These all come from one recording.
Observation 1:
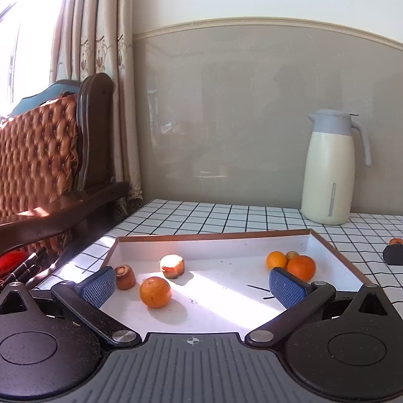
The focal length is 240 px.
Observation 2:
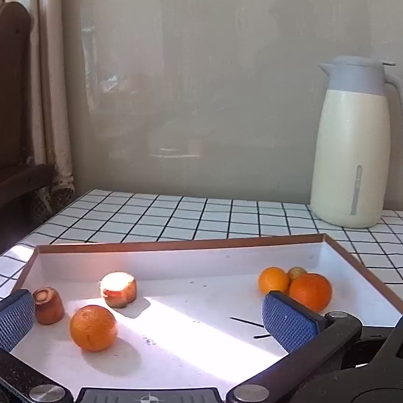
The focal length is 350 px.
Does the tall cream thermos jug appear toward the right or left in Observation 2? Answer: right
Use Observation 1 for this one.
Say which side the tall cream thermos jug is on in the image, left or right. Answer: right
